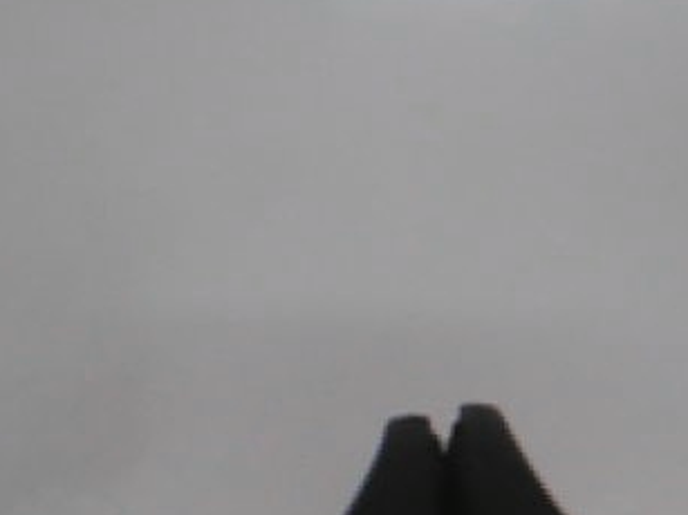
How far from the camera would you say the surface at (348, 83) is? Tell me briefly.
=> Estimated at 29 centimetres.
How far does the surface at (619, 500) lie from the point of view of this shot? Tell me briefly.
=> 26 centimetres or so.
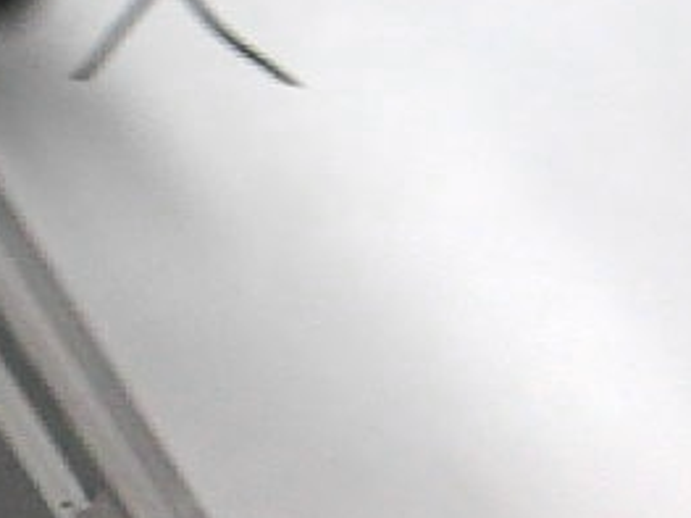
How far from the camera would you say the surface at (243, 224) is? Tell me briefly.
=> Estimated at 30 centimetres.
How far does the surface at (602, 19) lie from the point of view of this shot? Tell me briefly.
=> 25 centimetres or so.
